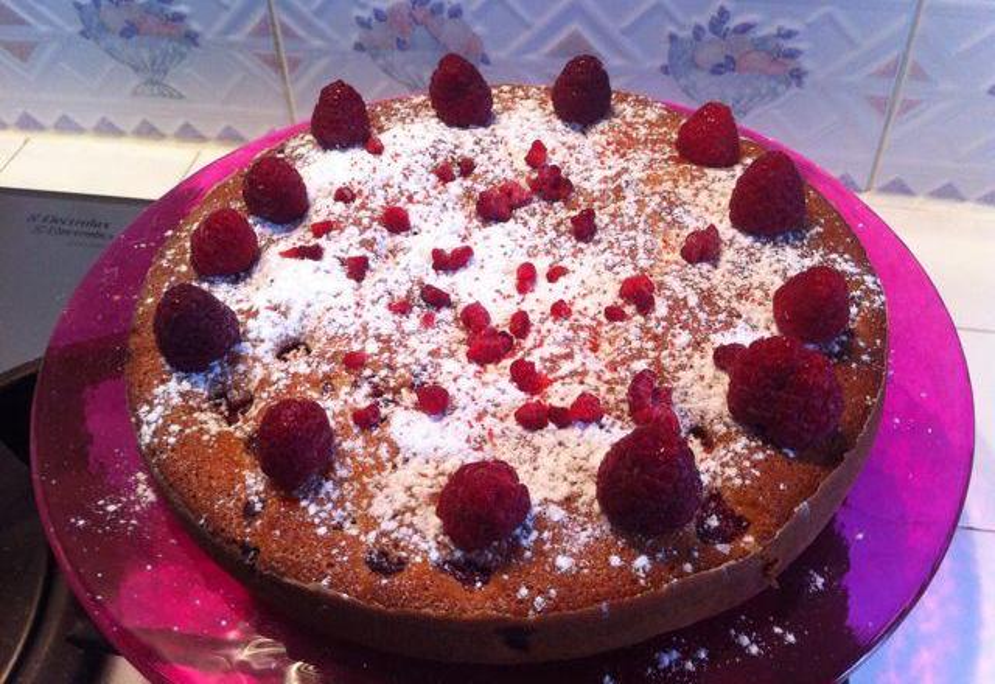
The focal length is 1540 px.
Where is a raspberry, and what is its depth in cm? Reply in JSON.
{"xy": [785, 392], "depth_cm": 40.7}
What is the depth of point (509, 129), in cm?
51.6
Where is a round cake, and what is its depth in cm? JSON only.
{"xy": [506, 367], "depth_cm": 44.3}
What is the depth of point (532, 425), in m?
0.423
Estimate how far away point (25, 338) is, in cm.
55.4
